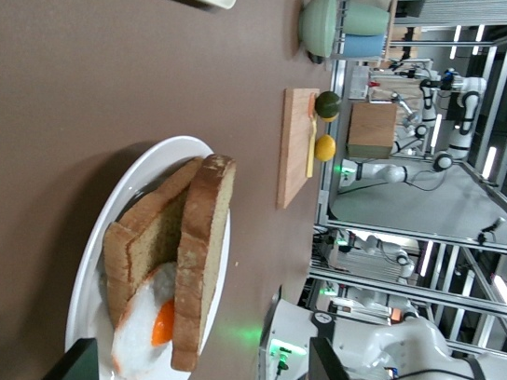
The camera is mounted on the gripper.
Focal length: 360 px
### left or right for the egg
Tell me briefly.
The egg is positioned to the gripper's left.

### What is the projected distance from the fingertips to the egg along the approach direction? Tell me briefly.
Along the tool axis, the egg sits beyond the tool tip by 3.0 inches.

